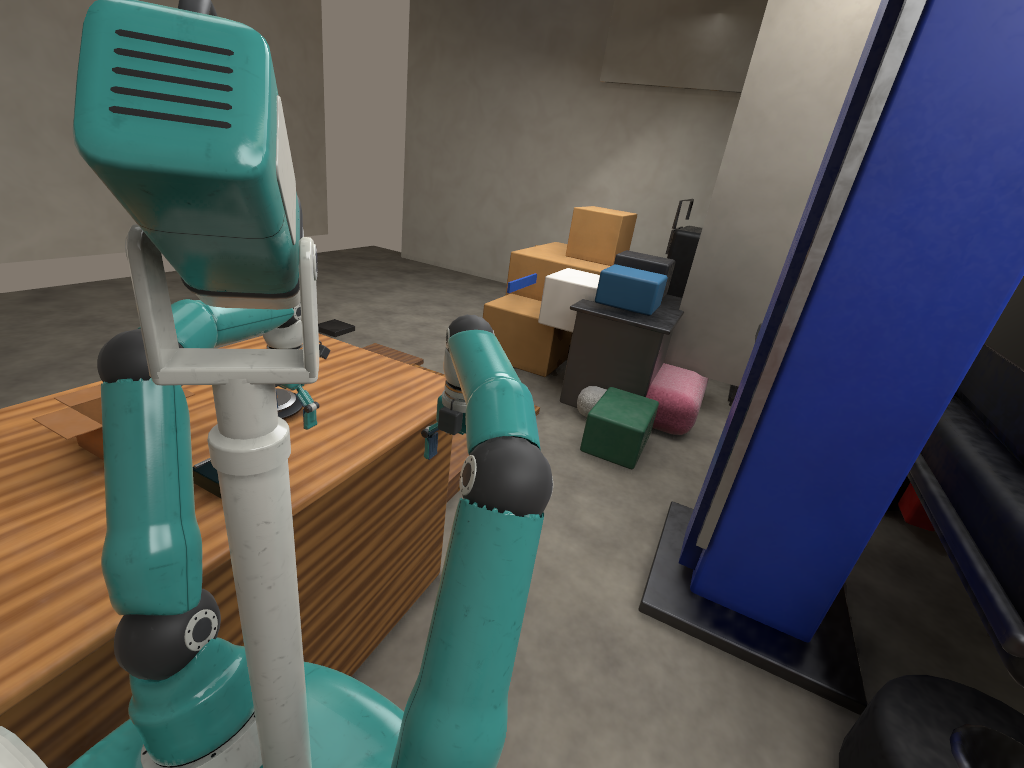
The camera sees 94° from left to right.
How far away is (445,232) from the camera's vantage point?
694.5 centimetres

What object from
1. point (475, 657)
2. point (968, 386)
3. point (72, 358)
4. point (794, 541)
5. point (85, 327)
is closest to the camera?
point (475, 657)

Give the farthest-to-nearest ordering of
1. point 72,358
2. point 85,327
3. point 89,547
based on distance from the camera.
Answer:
1. point 85,327
2. point 72,358
3. point 89,547

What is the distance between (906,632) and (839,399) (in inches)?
51.03

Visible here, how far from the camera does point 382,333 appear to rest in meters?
4.396

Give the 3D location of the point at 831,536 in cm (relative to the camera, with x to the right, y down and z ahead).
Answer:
(112.1, 53.5, 168.5)

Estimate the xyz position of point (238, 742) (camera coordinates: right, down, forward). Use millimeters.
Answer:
(-343, 450, 603)

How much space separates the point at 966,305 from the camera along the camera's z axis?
4.336 ft

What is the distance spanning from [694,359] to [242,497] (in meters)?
3.620

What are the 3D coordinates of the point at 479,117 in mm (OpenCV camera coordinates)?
(-418, -3428, 6175)

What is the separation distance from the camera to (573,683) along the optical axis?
164.9 centimetres

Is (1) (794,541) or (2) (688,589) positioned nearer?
(1) (794,541)

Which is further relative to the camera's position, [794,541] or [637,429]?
[637,429]

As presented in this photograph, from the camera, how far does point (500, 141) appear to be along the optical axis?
6.157 meters

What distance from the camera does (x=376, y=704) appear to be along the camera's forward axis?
2.368 feet

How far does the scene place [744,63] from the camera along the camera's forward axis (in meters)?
4.760

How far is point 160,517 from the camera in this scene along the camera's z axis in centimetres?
57.3

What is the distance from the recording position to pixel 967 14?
114.6 cm

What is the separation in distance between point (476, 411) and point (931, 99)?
151.2cm

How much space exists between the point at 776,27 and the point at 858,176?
216.8 centimetres

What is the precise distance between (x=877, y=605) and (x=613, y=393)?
1.695 meters

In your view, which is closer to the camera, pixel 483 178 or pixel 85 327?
pixel 85 327

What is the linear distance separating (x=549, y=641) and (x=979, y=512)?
1.416 metres
